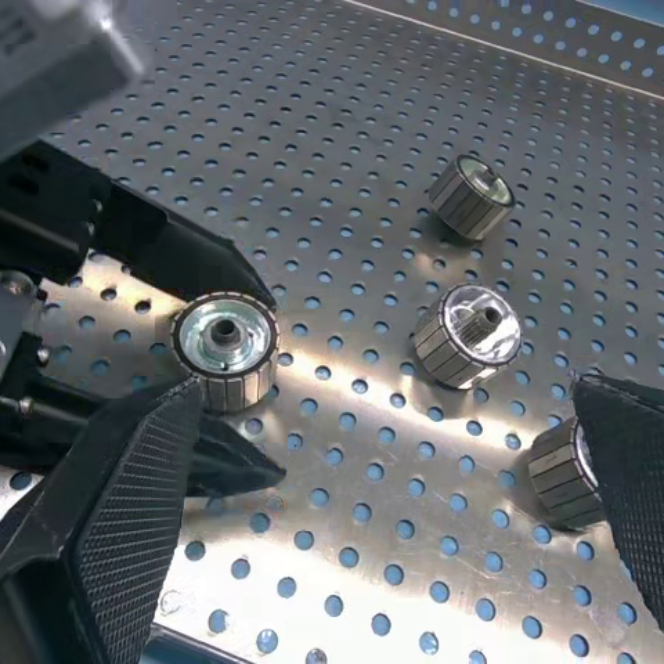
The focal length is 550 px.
The width of the metal roller located at <226, 332> is 3.5 centimetres.
From the look of it, the metal roller located at <226, 332> is 19.6 centimetres from the camera.
